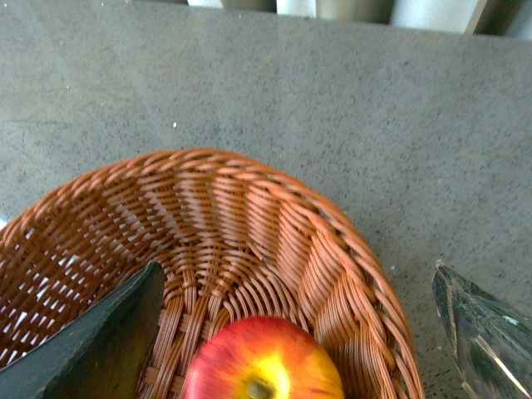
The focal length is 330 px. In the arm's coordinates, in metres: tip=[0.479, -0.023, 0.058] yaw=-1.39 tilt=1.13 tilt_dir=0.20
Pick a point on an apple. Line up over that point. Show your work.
Apple: pixel (261, 357)
Spot straight below the gripper: (285, 322)
Gap right in the image ≈ -0.010 m
Gap up in the image ≈ -0.014 m
Image right, in the arm's axes = (cos(yaw), sin(yaw)) = (cos(-1.39), sin(-1.39)) = (0.180, -0.984)
Image up, in the arm's axes = (-sin(yaw), cos(yaw)) = (0.984, 0.180)
Move = gap right · image right + gap up · image up = -0.010 · (0.180, -0.984) + (-0.014) · (0.984, 0.180) = (-0.016, 0.007) m
Target = tip + move = (0.479, -0.023) + (-0.016, 0.007) = (0.463, -0.016) m
Distance to move = √((-0.016)² + 0.007²) = 0.017 m
Lined up before moving (within 0.02 m)? 0.017 < 0.02, so yes
